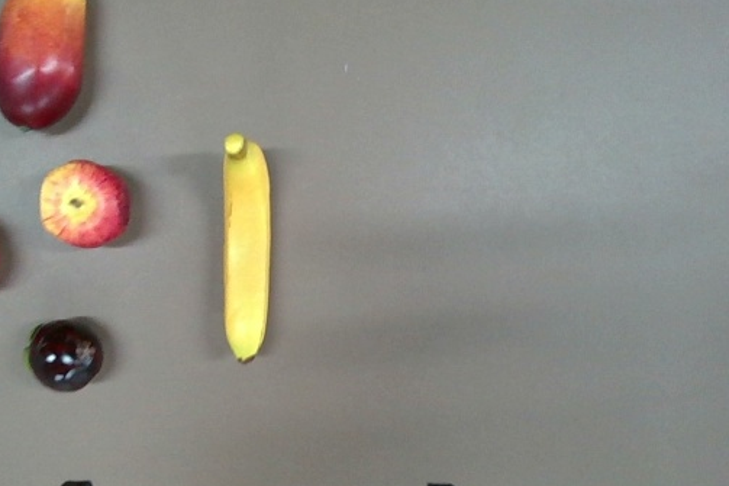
If someone looked at this image through the back of the sheet, on which side of the apple would they see the banana, left or right?
A. left
B. right

A.

If this camera image were flipped horizontally once, which side of the banana would the apple be on: right or left?
A. left
B. right

B.

